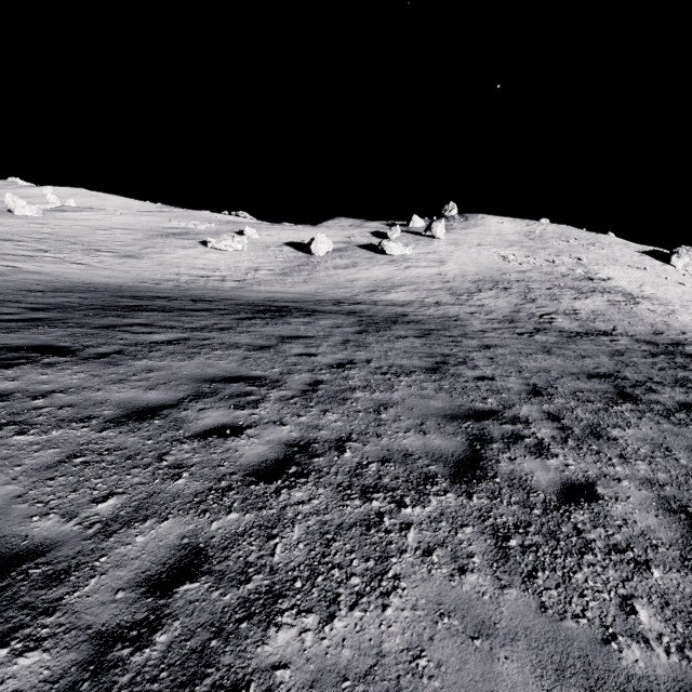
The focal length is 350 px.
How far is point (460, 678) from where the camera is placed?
6.23 feet

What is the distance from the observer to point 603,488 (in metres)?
3.91

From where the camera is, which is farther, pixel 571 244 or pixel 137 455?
pixel 571 244

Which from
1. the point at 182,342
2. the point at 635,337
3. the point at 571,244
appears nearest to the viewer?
the point at 182,342

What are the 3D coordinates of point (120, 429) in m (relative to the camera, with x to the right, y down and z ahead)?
(-2.64, 0.98, 4.05)

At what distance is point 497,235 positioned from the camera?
54594 mm

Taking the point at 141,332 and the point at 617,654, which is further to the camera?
the point at 141,332

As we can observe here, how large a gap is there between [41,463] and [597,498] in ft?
18.5

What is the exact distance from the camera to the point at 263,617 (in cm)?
211

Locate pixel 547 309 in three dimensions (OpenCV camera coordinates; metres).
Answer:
(12.49, -2.24, 21.44)

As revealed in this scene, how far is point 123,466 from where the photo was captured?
3.39 m

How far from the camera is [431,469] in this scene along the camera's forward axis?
3.91 meters

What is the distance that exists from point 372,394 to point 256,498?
129 inches

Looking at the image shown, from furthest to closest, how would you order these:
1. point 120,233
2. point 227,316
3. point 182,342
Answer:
point 120,233 → point 227,316 → point 182,342

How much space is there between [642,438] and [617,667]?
14.9 ft

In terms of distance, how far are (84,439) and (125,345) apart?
4.26 m

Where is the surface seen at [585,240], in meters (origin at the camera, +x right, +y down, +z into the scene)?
(38.05, -16.75, 54.97)

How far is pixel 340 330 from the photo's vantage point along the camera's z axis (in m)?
11.8

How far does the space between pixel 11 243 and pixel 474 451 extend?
35.4m

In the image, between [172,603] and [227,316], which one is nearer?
[172,603]

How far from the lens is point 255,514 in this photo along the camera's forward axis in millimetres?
2949

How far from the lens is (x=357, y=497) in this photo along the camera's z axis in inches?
130

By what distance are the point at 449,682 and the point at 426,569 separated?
73 centimetres
